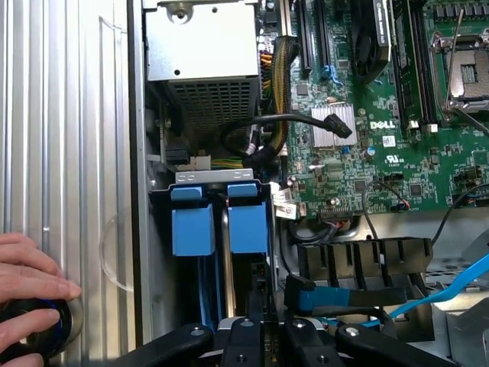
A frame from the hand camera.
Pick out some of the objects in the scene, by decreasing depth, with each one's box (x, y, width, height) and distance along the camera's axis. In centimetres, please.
- metal CPU socket: [437, 34, 52, 79]; 32.7 cm
- green motherboard: [287, 0, 202, 219]; 31.8 cm
- black power cable: [279, 220, 14, 54]; 31.8 cm
- blue cable: [320, 65, 24, 21]; 31.4 cm
- silver heat sink: [311, 103, 47, 45]; 31.3 cm
- black power cable: [287, 221, 51, 24]; 30.0 cm
- black cooling fan: [351, 0, 40, 83]; 26.7 cm
- black power cable: [220, 113, 132, 44]; 25.3 cm
- blue cable: [318, 253, 171, 74]; 19.4 cm

